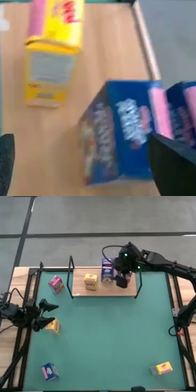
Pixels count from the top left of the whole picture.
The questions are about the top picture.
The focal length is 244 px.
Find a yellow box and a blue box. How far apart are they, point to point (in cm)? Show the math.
Yellow box: at (53, 43), depth ≈ 18.9 cm
Blue box: at (114, 133), depth ≈ 18.2 cm
Gap in the image plane ≈ 8.3 cm
Depth gap = 18.9 − 18.2 = 0.7 cm
Straight-line distance = √(gap in the image plane² + depth gap²) = √(8.3² + 0.7²) = 8.3 cm
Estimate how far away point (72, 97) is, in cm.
33.8
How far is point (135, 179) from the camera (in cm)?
17.8
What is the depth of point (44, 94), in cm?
27.2
